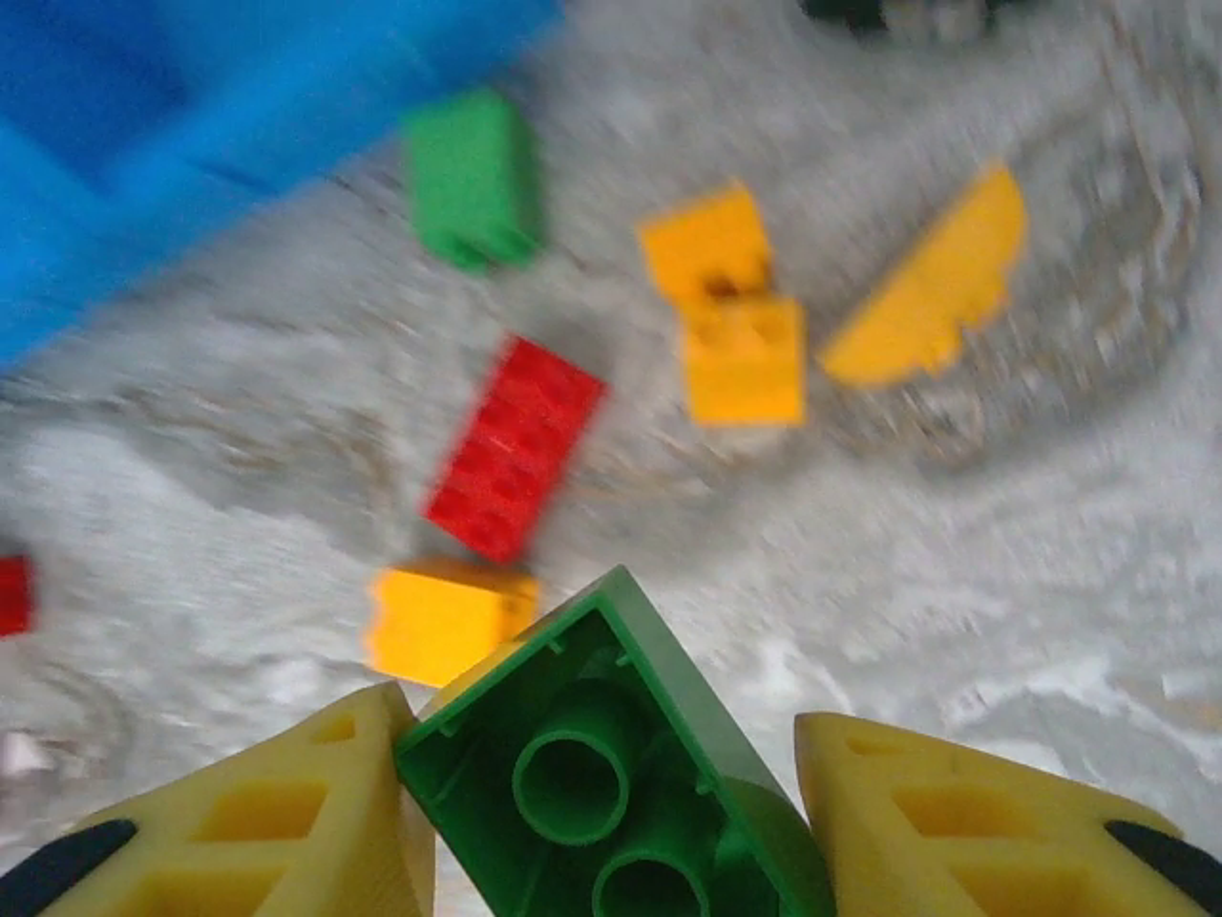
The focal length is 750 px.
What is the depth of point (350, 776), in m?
0.072
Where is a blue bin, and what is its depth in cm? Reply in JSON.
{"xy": [277, 96], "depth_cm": 20.7}
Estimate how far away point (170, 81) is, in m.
0.265
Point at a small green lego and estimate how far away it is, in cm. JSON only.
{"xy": [478, 201], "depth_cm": 21.3}
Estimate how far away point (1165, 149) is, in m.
0.197
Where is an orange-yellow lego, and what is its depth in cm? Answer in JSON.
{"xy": [447, 612], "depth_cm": 21.7}
